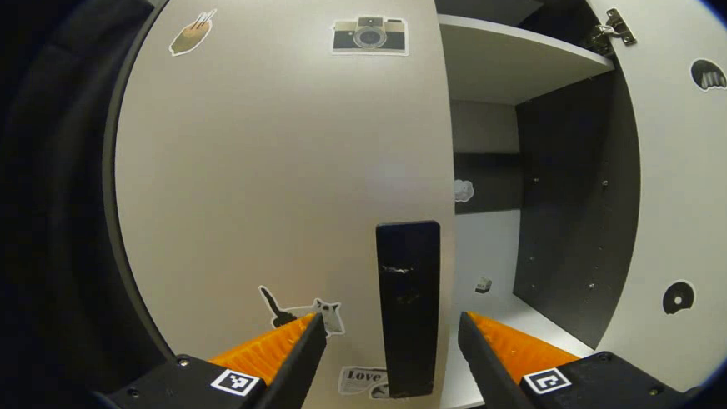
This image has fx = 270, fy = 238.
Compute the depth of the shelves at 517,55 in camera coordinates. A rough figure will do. 20 centimetres
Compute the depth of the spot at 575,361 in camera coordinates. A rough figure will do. 6 centimetres
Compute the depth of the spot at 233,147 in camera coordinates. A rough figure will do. 14 centimetres
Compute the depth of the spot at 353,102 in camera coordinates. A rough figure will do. 14 centimetres
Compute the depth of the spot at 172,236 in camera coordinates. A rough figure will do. 15 centimetres
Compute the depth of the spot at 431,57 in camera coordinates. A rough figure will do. 13 centimetres
